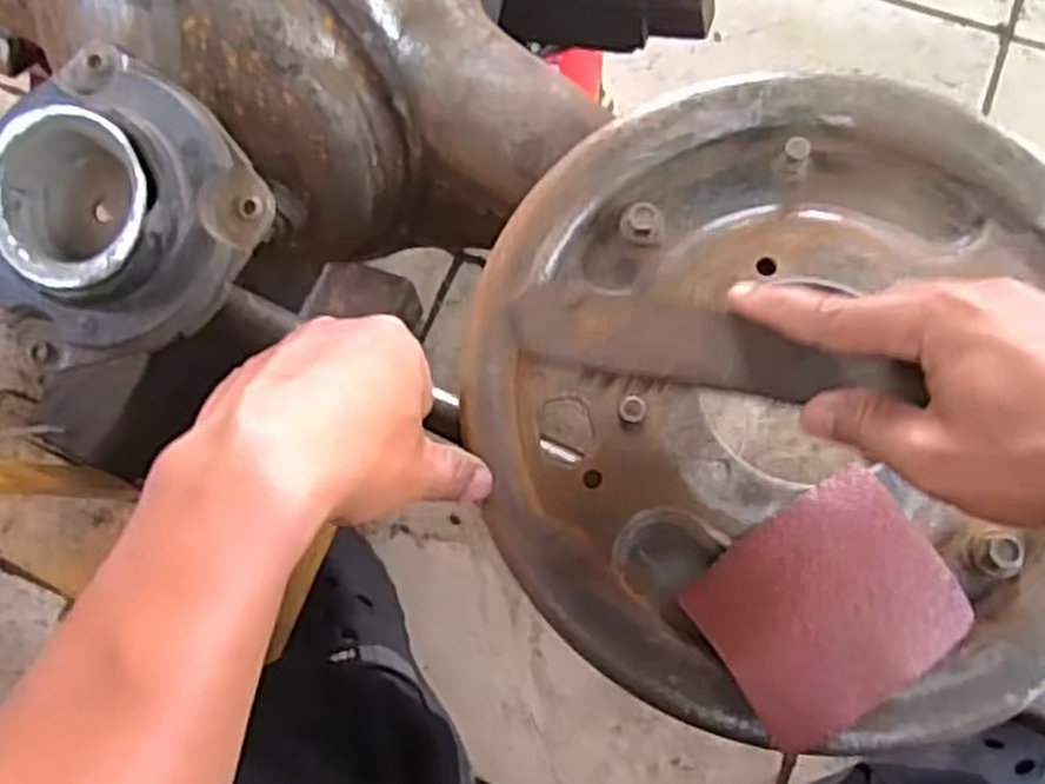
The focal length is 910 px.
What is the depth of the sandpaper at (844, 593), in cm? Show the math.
Opposite edges: (730, 674), (929, 542)
Actual span ≈ 10.0 cm
Span in the image = √((929 − 730)² + (674 − 542)²) = 239 px
Distance from the camera = focal length × actual span ÷ span in the image = 910 × 10.0 ÷ 239 = 38.1 cm
